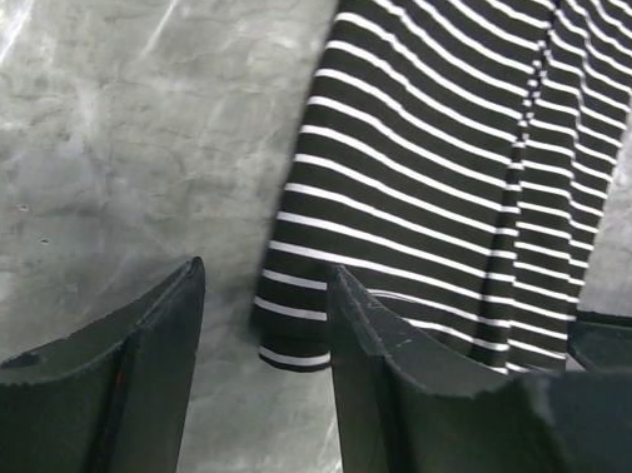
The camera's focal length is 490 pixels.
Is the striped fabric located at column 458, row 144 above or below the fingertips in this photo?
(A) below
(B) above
B

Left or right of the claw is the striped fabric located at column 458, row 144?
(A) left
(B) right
B

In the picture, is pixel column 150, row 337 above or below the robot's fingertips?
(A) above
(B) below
B

